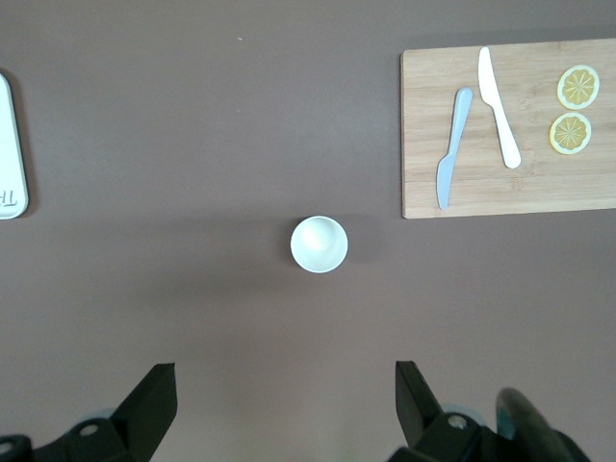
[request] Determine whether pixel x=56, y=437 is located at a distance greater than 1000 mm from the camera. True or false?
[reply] False
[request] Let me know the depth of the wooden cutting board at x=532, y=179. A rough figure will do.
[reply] Approximately 548 mm
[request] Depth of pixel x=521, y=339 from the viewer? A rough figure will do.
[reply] Approximately 604 mm
